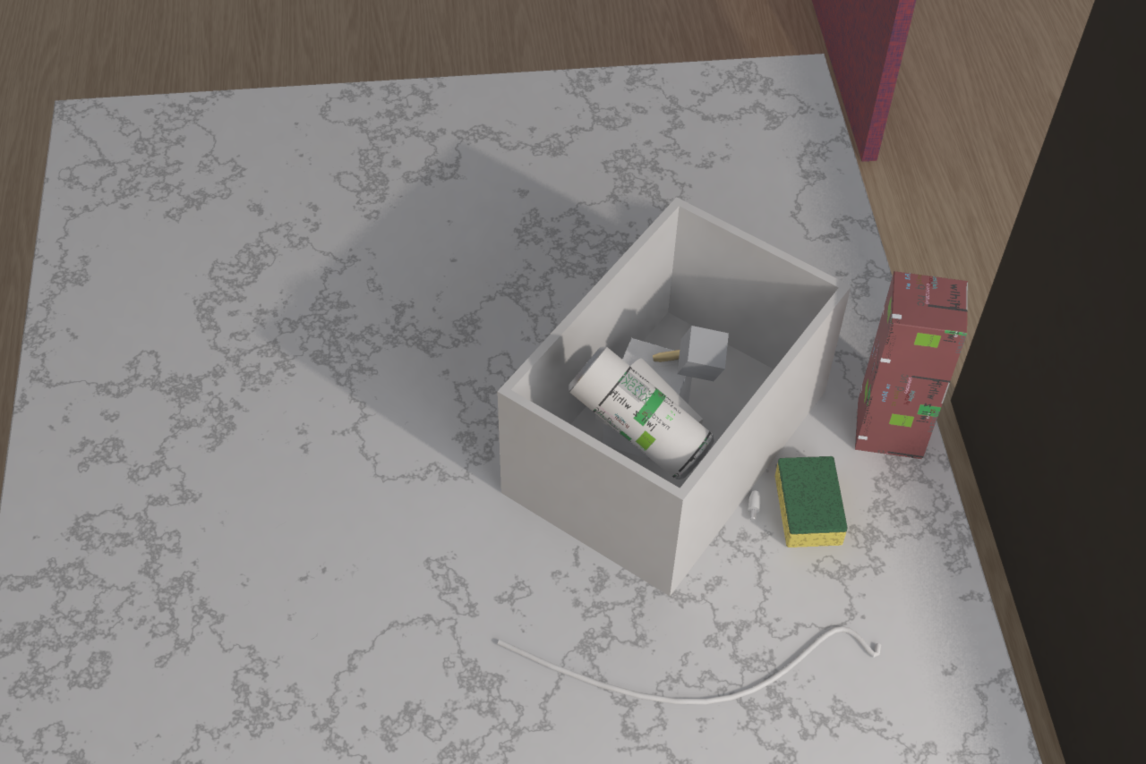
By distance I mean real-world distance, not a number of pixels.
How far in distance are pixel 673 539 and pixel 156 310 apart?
648 millimetres

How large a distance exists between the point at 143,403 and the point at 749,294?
63.4 cm

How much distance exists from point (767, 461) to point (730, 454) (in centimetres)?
15.9

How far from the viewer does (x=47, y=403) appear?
158.4 centimetres

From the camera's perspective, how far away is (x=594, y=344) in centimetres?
152.3

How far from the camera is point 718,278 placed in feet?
5.168

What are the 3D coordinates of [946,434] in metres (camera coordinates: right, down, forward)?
(0.623, 0.087, 2.559)

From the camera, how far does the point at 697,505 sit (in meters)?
1.381

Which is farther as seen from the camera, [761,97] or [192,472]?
[761,97]

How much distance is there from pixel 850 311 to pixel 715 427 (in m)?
0.223

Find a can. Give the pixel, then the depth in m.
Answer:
[641, 413], 1.365 m

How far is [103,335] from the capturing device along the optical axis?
64.54 inches

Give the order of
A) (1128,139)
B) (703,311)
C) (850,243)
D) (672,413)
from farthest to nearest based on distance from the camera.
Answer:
1. (1128,139)
2. (850,243)
3. (703,311)
4. (672,413)

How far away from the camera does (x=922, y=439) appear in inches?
60.37

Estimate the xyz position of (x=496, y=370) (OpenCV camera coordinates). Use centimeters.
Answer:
(-8.1, -1.2, 162.0)

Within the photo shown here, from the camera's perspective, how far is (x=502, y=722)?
4.531 feet

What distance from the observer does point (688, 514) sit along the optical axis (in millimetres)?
1366

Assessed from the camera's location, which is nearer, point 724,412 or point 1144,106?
point 724,412
